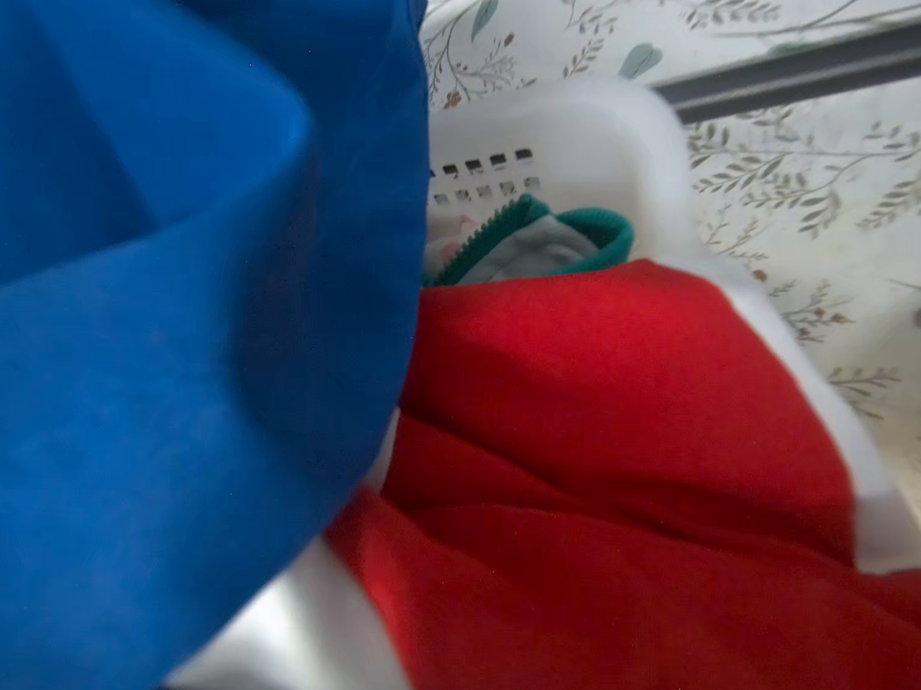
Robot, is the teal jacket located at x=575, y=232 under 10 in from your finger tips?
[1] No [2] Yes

[2] Yes

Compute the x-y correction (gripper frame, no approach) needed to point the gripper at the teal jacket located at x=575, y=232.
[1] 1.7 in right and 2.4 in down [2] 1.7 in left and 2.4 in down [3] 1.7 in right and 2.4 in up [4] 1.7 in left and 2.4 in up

[3] 1.7 in right and 2.4 in up

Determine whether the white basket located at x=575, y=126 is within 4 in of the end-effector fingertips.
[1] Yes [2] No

[2] No

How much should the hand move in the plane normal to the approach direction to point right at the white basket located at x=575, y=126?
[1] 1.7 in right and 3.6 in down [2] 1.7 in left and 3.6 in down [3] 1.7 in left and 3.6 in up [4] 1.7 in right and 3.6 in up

[4] 1.7 in right and 3.6 in up

